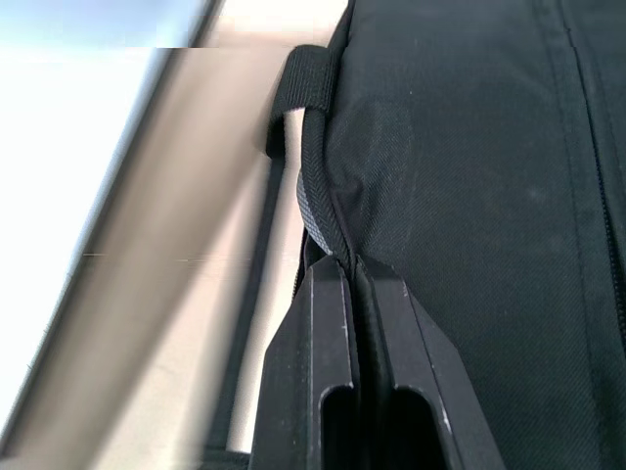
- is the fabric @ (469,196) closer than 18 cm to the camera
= Yes
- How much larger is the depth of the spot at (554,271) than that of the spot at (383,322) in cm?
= 3.4
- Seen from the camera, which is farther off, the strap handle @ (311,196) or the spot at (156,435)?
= spot at (156,435)
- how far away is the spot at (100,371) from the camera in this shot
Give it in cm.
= 16.8
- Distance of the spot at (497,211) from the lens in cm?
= 11.2
